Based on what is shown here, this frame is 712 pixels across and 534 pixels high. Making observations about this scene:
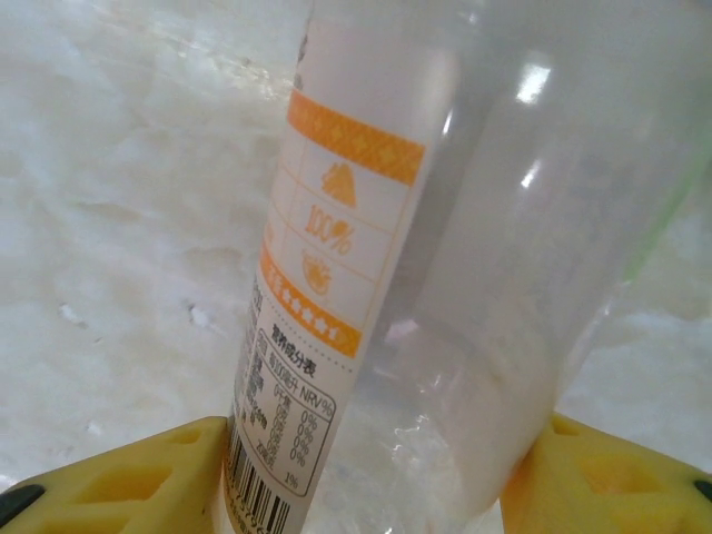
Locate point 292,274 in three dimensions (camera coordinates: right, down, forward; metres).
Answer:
(-0.009, 0.000, 0.061)

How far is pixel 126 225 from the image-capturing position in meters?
0.146

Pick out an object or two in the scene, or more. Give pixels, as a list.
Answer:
- clear plastic bottle (423, 279)

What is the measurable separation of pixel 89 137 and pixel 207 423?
0.345 feet

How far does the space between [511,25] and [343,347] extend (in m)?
0.103

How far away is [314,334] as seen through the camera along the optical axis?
61 mm

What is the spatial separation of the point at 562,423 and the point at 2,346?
0.653 ft

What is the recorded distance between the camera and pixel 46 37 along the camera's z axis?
127 millimetres

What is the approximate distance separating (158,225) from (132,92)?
4.1cm

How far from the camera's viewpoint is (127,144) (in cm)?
13.6

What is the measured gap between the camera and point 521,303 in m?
0.141

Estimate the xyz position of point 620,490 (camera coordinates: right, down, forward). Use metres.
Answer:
(0.038, 0.032, 0.063)

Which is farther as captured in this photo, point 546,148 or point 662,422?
point 662,422

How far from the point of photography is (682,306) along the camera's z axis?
0.455 feet

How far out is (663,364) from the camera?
14.7cm

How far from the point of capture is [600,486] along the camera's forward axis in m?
0.063

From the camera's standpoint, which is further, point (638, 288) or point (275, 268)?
point (638, 288)

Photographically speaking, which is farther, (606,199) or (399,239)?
(606,199)
